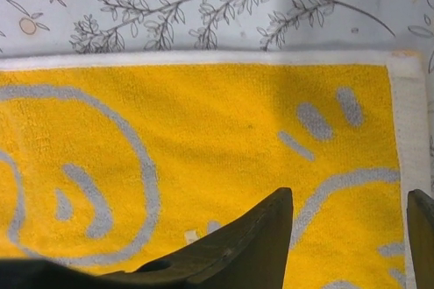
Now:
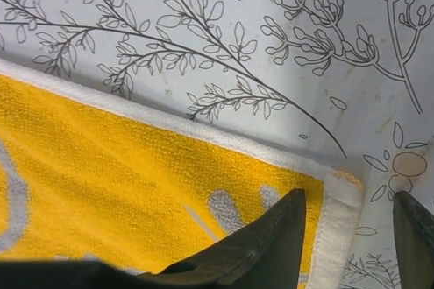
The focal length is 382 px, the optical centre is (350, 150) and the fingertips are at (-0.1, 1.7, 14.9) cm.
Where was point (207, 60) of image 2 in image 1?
out of view
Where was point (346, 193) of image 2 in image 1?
[407, 68]
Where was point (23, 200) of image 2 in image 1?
[154, 181]
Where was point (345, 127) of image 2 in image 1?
[386, 7]
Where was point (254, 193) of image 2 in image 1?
[332, 100]
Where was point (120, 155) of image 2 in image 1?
[218, 104]
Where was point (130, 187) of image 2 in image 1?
[232, 135]
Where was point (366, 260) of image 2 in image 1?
out of view
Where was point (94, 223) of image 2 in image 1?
[210, 182]
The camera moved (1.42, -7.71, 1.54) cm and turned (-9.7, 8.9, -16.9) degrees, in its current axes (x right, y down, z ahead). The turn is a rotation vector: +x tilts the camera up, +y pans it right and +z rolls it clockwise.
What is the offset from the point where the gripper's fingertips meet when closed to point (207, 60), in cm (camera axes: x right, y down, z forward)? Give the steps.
Same point in image 1: out of view, so can't triangulate
Estimated depth ≈ 13.3 cm
Right of the camera = (x - centre x) × depth / focal length = (207 - 350) × 13.3 / 382 = -5.0 cm
Down from the camera = (y - centre y) × depth / focal length = (60 - 150) × 13.3 / 382 = -3.1 cm
From the fingertips = (right, down, depth) - fingertips = (-5.0, -3.1, 13.3) - (-0.1, 1.7, 14.9) = (-4.9, -4.8, -1.6) cm
Would the fingertips close on that exact spot? no
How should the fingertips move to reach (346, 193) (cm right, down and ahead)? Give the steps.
Same point in image 1: (407, 68)
Lens distortion: small
Without the rotation = (407, 68) rotated by (9.7, -8.9, 16.9) degrees = (381, 12)
Disparity in y = 12 - 193 = -181 px
Pixels from centre = 12 - 150 = -138 px
Depth = (focal length × move down - pixels from centre × move ahead) / disparity = (382 × (-7.71) - (-138) × 1.54) / (-181) = (-2945.22 - (-212.52)) / (-181) = -2732.7 / (-181) = 15.1 cm
Right of the camera = (x - centre x) × depth / focal length = (346 - 350) × 15.1 / 382 = -0.2 cm
Down from the camera = (y - centre y) × depth / focal length = (193 - 150) × 15.1 / 382 = 1.7 cm
From the fingertips = (right, down, depth) - fingertips = (-0.2, 1.7, 15.1) - (-0.1, 1.7, 14.9) = (-0.1, 0.0, 0.2) cm
Would the fingertips close on that exact spot? yes
